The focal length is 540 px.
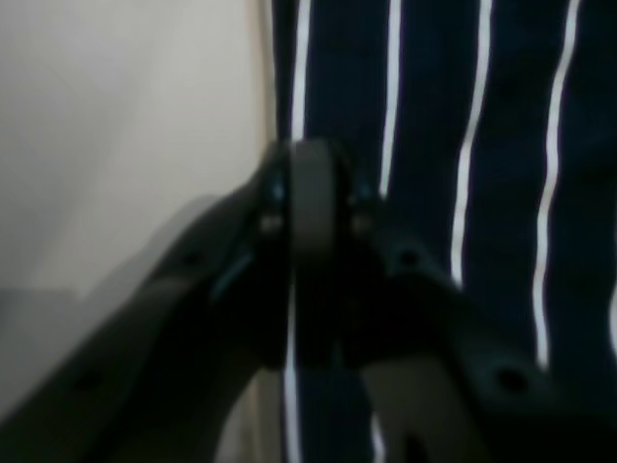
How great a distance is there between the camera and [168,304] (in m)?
0.075

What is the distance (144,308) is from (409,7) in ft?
0.380

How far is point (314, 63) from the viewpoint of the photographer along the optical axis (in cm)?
14.6

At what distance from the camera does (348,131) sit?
150 millimetres

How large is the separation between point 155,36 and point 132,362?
0.103 meters

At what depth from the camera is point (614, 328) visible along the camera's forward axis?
0.178m

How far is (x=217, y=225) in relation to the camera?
93 mm

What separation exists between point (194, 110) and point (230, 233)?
2.62 inches

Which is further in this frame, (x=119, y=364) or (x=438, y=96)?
(x=438, y=96)

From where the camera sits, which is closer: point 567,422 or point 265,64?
point 567,422

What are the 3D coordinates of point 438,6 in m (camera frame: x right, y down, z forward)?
(0.037, -0.064, 0.149)

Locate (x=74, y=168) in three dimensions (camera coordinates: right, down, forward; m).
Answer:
(-0.062, -0.017, 0.143)

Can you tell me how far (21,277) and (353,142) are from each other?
98 millimetres

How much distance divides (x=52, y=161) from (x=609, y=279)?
0.562 ft

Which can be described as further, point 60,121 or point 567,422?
point 60,121

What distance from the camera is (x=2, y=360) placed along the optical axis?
14.9 cm

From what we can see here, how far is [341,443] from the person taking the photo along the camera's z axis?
0.518 ft

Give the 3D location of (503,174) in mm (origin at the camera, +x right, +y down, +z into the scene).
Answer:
(59, -17, 161)

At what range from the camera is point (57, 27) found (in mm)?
137

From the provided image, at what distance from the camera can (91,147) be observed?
0.143 m

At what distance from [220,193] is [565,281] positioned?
0.367 ft
